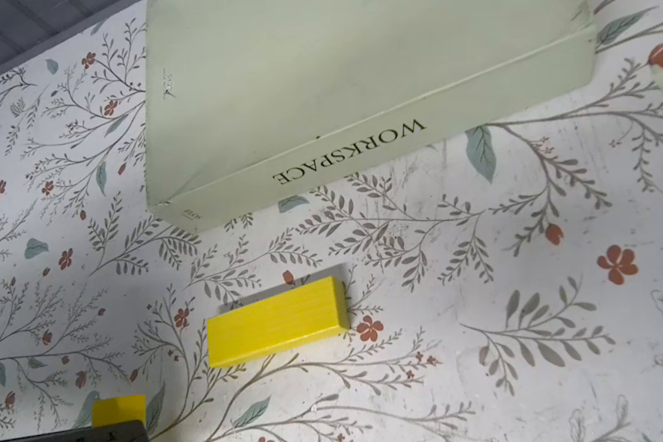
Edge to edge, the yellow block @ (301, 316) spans 3 cm.
